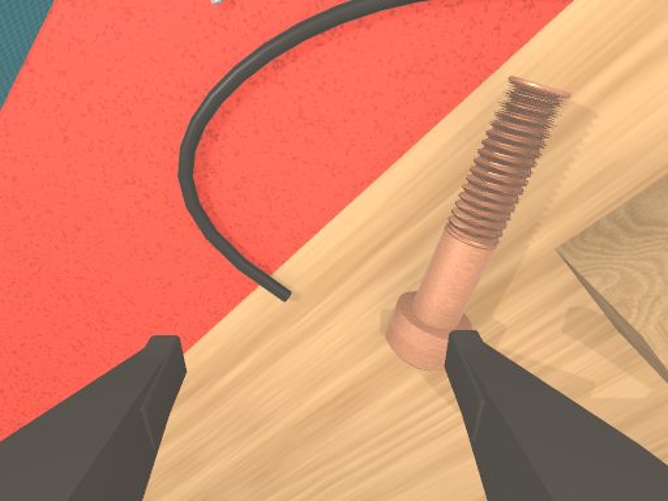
To aim straight at the bolt at pixel (474, 227), how far up or down in the gripper's frame should the gripper travel? Estimate: 0.6 in up.
End effector frame, image vertical: up or down toward point (55, 379)? It has to go down to point at point (55, 379).
How far is it, along the gripper's heading, from the fingertips to the bolt at pixel (474, 227)? Around 1.8 in forward.
